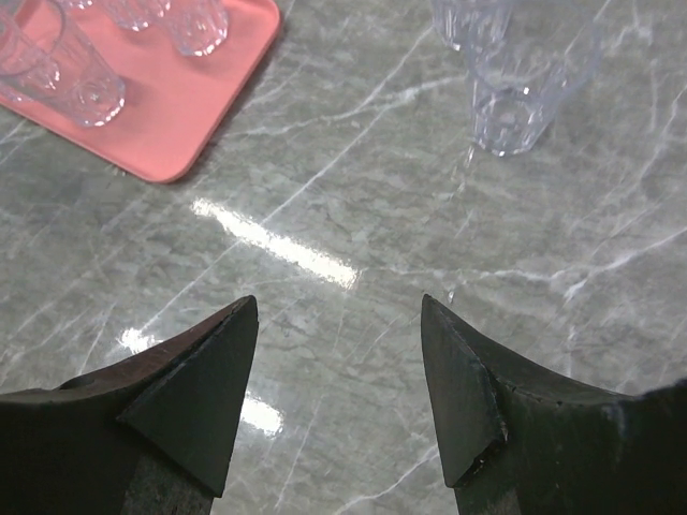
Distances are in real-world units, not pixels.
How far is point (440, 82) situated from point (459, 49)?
38 mm

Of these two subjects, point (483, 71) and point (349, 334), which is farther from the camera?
point (483, 71)

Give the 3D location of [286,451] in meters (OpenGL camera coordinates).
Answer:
(-0.050, -0.149, -0.320)

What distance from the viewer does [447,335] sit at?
10.6cm

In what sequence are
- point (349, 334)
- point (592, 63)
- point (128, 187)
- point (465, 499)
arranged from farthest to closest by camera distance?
point (128, 187)
point (592, 63)
point (349, 334)
point (465, 499)

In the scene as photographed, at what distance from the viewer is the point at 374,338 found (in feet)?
1.09

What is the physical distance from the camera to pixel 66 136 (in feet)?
1.38

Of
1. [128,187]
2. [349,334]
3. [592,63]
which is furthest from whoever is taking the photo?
[128,187]

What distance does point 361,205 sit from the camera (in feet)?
1.19

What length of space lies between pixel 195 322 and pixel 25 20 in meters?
0.43

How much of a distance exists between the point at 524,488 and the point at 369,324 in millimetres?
271

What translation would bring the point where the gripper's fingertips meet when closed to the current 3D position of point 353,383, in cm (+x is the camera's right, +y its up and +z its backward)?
(0.7, -8.0, -17.6)

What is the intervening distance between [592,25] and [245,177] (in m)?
0.34

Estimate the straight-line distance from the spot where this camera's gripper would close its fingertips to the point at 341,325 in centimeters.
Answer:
19.2

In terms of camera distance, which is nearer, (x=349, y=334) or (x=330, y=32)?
(x=349, y=334)

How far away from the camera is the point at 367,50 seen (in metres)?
0.40

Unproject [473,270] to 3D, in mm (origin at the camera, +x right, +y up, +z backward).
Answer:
(96, -12, -332)

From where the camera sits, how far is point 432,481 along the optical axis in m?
0.30

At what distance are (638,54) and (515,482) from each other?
419mm

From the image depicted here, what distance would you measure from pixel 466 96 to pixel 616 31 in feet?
0.46

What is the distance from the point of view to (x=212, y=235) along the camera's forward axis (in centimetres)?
37.7

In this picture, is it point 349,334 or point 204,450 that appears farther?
point 349,334

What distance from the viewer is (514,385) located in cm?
7.2

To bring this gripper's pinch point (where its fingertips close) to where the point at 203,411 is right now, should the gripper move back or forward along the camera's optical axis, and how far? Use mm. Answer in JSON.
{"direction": "back", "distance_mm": 53}

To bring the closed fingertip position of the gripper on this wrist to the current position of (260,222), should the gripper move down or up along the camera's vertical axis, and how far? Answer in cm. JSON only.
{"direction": "up", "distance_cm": 4.7}

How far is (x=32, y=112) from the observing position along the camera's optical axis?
1.463 feet

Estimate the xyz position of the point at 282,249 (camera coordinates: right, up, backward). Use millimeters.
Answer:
(-59, 5, -363)
